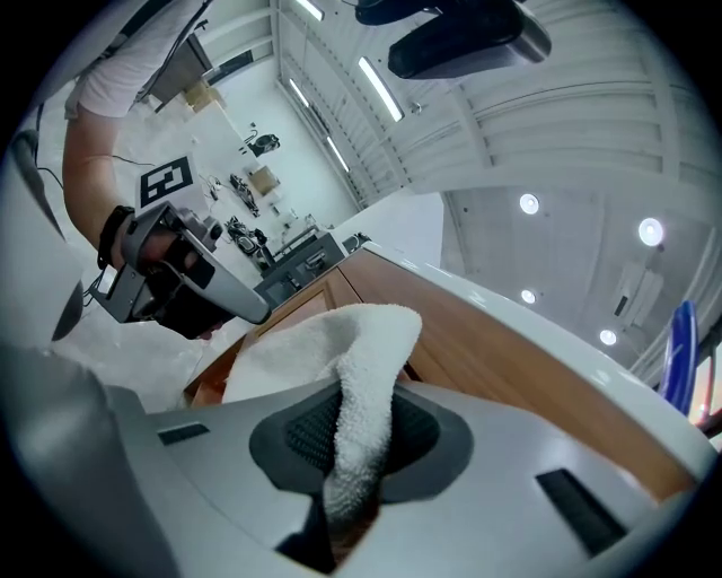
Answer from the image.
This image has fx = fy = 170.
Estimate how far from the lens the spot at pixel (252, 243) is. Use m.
1.567 m.

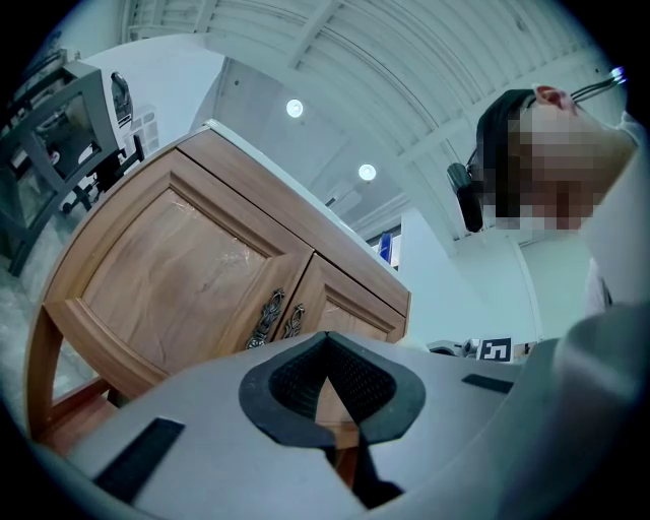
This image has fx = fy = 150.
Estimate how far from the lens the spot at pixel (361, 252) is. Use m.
0.306 m.

